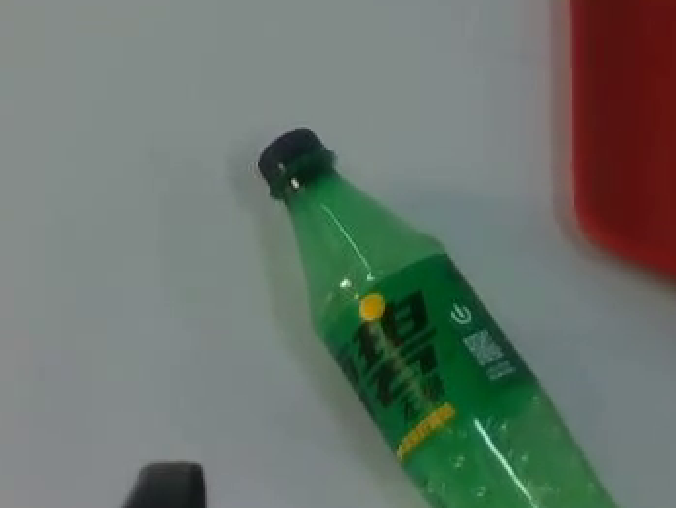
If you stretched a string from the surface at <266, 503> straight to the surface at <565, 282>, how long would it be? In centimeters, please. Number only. 17.0
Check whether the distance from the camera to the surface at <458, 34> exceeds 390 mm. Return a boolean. True
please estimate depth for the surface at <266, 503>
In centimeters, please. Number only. 45.8
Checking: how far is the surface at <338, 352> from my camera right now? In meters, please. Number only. 0.468
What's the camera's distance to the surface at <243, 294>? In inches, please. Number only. 19.7
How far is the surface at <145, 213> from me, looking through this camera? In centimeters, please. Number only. 51.0
